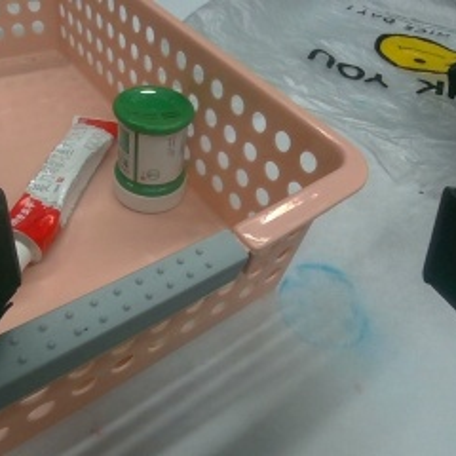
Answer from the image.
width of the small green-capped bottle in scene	34 mm
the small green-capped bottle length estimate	64 mm
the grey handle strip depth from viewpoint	93 mm
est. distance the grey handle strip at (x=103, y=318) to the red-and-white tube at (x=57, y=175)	140 mm
